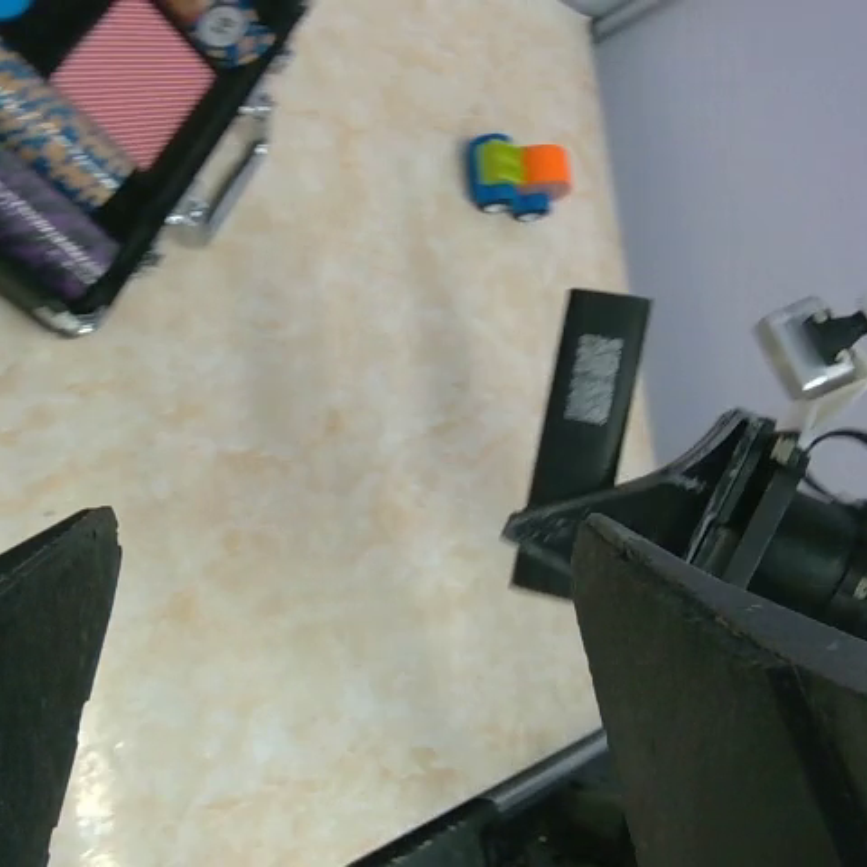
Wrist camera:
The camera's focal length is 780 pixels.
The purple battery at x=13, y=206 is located 282 millimetres from the end effector's fingertips.
